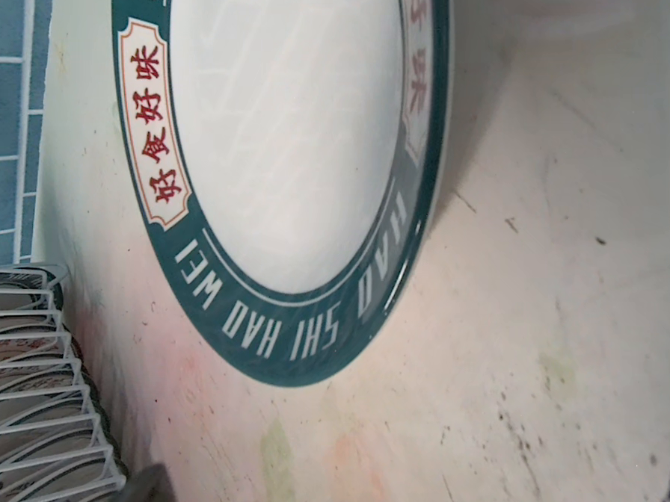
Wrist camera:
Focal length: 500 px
Checking: how far is the spot at (1, 234) from the spot at (365, 197) in m? A rough figure will do. Answer in a sentence.
Answer: The spot at (1, 234) and the spot at (365, 197) sit about 0.65 m from each other.
Which one is more in the foreground, the spot at (365, 197) or the spot at (609, 341)? Answer in a sentence.
Answer: Looking at the spot at (365, 197) and the spot at (609, 341), what sits nearer the lens is the spot at (609, 341).
How far away does the spot at (1, 234) sit from the point where this was shot in m? A rough figure will do. Answer in a sentence.
Answer: In camera coordinates, the spot at (1, 234) has a depth of 0.67 m.
distance from the spot at (609, 341) to the spot at (582, 33) in m? A rough figure will do. Answer in a sentence.
Answer: The spot at (609, 341) and the spot at (582, 33) are 0.06 m apart.
Camera-to-spot at (248, 63) range in m? A rough figure will do. Answer in a sentence.
Answer: The range from the camera to the spot at (248, 63) is 0.20 m.
How do the spot at (232, 259) and the spot at (582, 33) compare, which is closer to the camera? Answer in a sentence.
Answer: Between the spot at (232, 259) and the spot at (582, 33), the lens is nearest to the spot at (582, 33).
